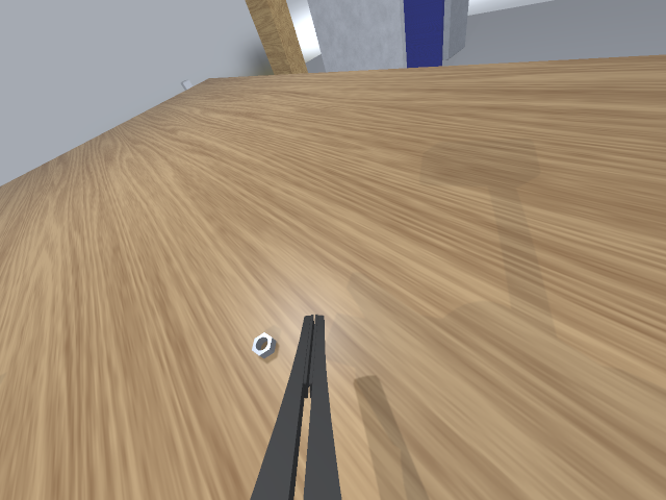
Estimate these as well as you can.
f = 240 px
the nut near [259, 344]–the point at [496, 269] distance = 6.3 inches.
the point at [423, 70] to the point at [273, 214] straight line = 14.4 inches.
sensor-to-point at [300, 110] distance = 17.7 inches.
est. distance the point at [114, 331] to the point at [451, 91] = 18.3 inches.
